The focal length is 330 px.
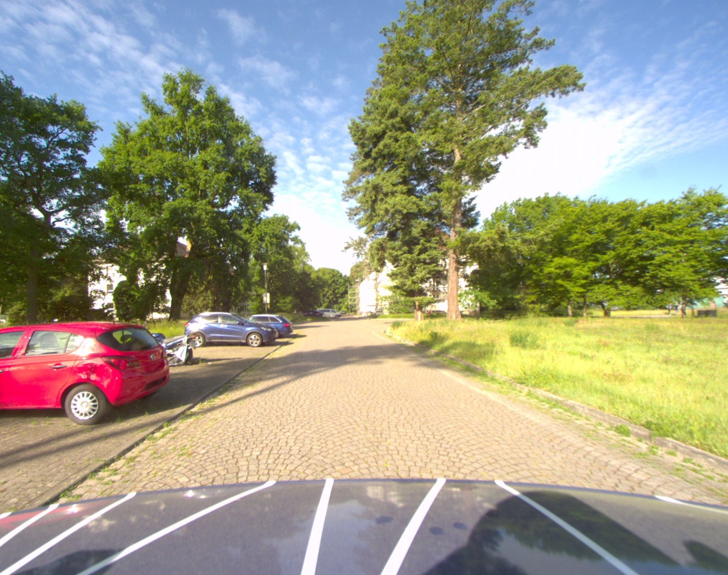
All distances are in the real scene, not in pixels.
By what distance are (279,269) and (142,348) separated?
203 feet

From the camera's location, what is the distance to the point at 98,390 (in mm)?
4180

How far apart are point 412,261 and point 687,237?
19.8 m

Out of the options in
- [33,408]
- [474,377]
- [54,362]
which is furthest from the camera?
[474,377]

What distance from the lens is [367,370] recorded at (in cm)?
878

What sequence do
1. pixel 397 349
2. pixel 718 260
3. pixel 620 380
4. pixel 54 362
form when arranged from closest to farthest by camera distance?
pixel 54 362, pixel 620 380, pixel 397 349, pixel 718 260

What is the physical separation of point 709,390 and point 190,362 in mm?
11700

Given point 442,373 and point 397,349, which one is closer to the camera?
point 442,373

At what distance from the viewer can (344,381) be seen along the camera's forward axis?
7.50m

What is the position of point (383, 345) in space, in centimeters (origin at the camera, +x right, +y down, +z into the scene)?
(82, 278, 1578)

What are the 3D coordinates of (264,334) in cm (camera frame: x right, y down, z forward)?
(-457, 213, 1441)

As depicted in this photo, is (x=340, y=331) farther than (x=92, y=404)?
Yes

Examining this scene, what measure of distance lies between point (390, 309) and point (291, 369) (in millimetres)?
50486

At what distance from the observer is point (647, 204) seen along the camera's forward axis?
32.0 metres

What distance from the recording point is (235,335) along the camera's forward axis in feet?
46.7

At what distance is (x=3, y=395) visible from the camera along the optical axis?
3.99 meters

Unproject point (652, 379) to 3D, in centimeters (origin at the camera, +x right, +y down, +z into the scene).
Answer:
(595, 195, 746)

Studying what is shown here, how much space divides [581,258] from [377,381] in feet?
104

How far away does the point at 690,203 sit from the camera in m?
28.6

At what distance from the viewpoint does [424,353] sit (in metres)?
13.3

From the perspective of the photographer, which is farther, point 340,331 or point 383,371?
point 340,331

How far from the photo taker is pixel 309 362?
34.3 ft

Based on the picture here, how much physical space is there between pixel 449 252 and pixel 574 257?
1267cm
